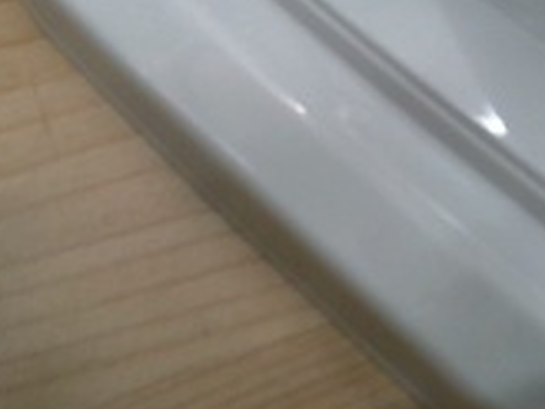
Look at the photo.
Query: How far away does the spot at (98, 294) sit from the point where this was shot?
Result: 120 mm, roughly.
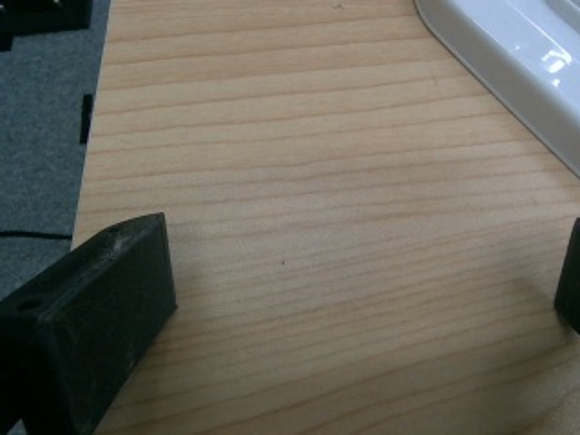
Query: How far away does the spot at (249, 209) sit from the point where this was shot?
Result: 109 mm, roughly.
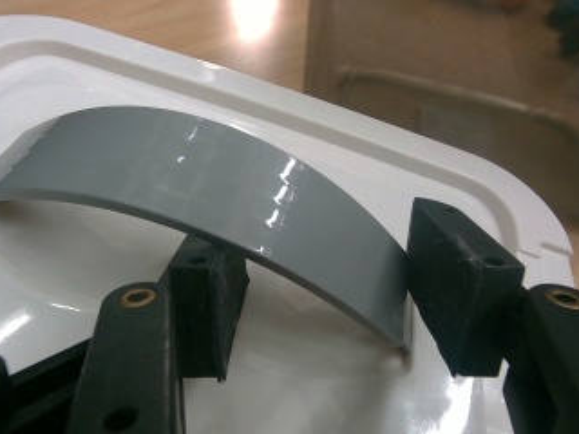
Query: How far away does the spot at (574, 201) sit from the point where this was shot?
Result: 228 mm, roughly.
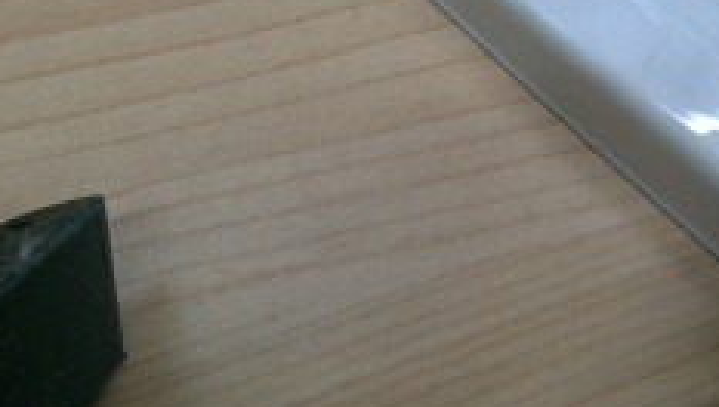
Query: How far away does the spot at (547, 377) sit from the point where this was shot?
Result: 93 mm, roughly.
